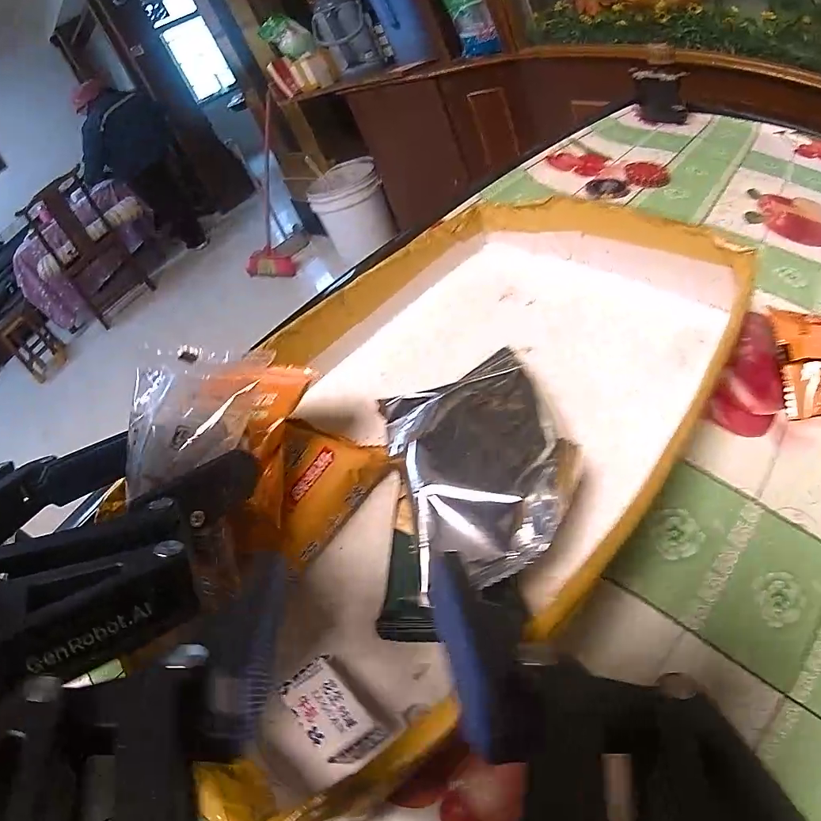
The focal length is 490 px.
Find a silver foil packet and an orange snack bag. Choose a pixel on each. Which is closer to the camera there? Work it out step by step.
Silver foil packet: pixel (494, 480), depth ≈ 15.4 cm
Orange snack bag: pixel (332, 473), depth ≈ 19.9 cm
Compare the depths: 15.4 < 19.9
Closer to the camera: silver foil packet
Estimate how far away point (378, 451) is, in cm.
20.5
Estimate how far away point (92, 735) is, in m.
0.056
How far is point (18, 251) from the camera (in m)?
2.510
